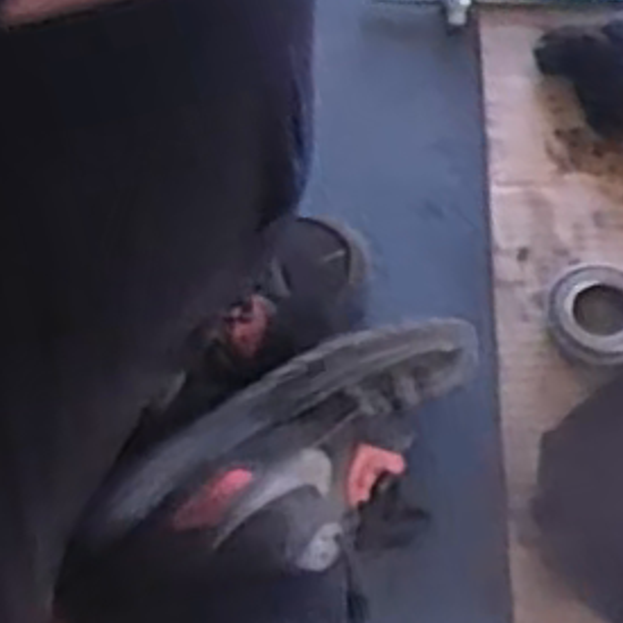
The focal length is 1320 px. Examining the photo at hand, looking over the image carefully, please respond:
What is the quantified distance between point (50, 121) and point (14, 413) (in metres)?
0.130

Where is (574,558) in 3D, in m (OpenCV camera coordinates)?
(0.158, 0.147, 0.821)

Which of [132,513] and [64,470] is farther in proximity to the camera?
[132,513]

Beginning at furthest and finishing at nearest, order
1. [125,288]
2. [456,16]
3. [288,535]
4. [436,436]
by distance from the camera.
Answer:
[456,16] → [436,436] → [288,535] → [125,288]

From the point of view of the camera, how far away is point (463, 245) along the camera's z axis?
0.925 meters

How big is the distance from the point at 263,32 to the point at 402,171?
54.5 centimetres

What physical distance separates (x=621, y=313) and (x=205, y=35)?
1.692 feet

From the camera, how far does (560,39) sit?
3.193 ft

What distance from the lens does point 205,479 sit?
0.753 metres

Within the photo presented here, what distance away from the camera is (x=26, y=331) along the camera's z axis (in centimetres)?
50.9

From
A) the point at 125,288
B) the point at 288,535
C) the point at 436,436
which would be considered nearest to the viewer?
the point at 125,288

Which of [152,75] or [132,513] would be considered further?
[132,513]

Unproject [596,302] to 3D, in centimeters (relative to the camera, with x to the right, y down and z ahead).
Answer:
(18.7, -0.7, 87.8)

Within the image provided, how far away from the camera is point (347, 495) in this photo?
77.4 centimetres

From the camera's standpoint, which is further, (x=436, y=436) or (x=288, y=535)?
(x=436, y=436)

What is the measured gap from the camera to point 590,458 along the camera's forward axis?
843 mm

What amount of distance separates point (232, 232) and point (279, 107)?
57mm

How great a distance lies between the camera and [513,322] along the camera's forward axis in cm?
88.6

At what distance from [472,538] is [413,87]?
1.162ft

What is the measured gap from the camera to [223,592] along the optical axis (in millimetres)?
725

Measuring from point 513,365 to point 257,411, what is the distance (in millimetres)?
192

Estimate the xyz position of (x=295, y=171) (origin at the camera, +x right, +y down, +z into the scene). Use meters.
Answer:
(-0.006, -0.051, 0.479)

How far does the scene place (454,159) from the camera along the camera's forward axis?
0.962 meters
